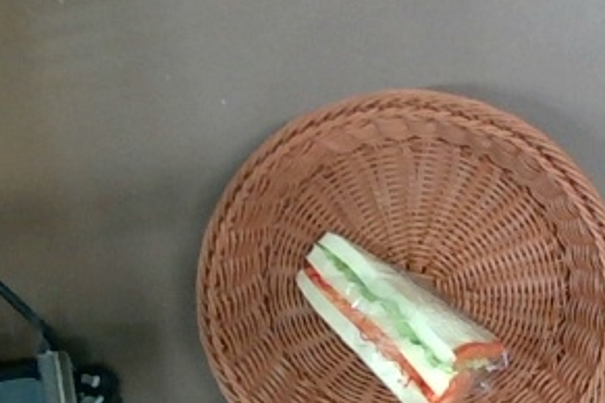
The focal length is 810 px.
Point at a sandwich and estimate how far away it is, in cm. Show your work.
Pixel: (398, 327)
Edges: (367, 366), (421, 288)
Size in the image = √((421 - 367)² + (366 - 288)²) = 95 px
Real size ≈ 6.1 cm
Depth = focal length × real size / size in the image = 810 × 6.1 / 95 = 52.0 cm
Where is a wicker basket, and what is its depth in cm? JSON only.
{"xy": [539, 202], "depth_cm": 56.3}
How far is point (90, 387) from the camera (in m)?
0.598
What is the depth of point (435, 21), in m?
0.562
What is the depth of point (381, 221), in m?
0.574
